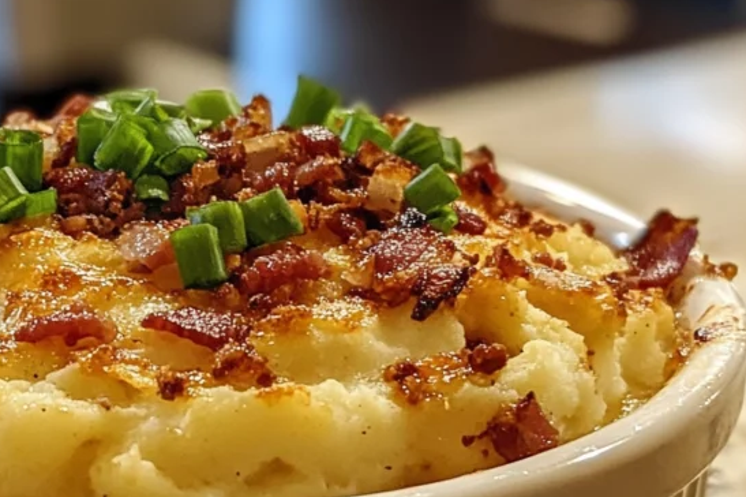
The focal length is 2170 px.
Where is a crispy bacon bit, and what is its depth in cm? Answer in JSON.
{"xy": [198, 325], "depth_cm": 21.4}
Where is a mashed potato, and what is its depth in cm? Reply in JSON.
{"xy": [190, 363], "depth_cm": 21.4}
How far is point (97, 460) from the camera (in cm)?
20.6
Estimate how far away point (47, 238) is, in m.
0.230
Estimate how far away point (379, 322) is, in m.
0.217
